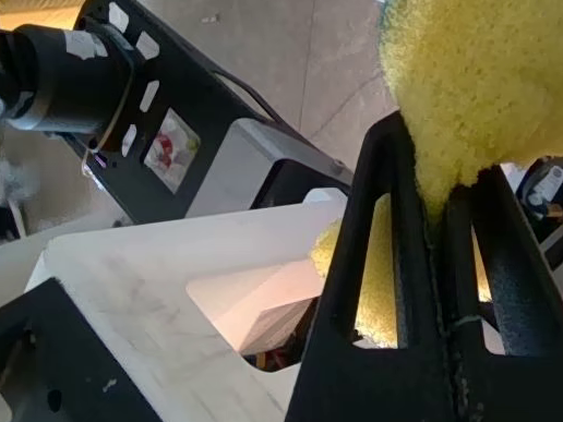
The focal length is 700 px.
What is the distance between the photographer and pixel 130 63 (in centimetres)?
60.5

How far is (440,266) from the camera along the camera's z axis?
0.103m

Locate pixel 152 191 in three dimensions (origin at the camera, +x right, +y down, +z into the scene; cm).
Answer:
(-10.7, -1.8, 60.4)

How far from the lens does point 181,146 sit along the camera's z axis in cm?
58.1

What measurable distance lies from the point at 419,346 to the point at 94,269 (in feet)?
0.786

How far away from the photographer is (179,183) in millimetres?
582

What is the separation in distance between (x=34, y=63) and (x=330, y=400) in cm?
52.9

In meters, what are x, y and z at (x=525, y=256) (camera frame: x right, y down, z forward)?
(0.035, 0.007, 0.098)

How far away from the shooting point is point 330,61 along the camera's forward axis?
1.664 meters

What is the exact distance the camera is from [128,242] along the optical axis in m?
0.331

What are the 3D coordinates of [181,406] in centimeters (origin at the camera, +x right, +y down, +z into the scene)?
(-3.5, 7.0, 26.4)

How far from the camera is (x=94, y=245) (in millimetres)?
319

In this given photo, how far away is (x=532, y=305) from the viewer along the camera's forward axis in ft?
0.301

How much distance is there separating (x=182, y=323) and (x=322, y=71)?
1.449m

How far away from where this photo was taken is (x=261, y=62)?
6.099ft
